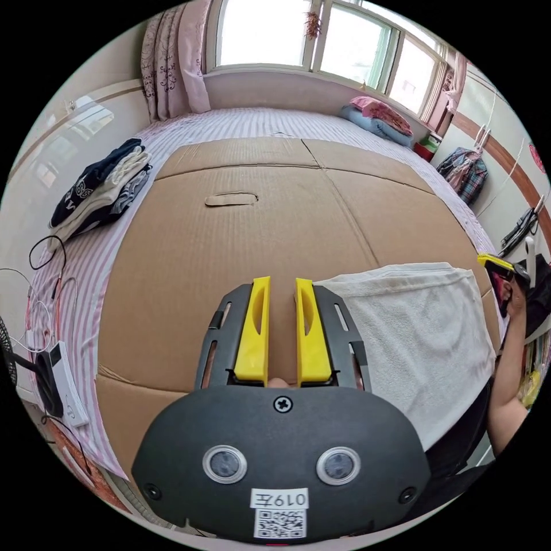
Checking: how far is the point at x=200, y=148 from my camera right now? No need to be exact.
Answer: 24 in
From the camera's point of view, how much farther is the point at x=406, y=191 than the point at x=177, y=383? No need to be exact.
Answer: 15 in
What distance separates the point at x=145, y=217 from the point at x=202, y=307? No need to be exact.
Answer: 15 in
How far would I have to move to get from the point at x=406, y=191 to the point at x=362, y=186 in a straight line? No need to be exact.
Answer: 13 in
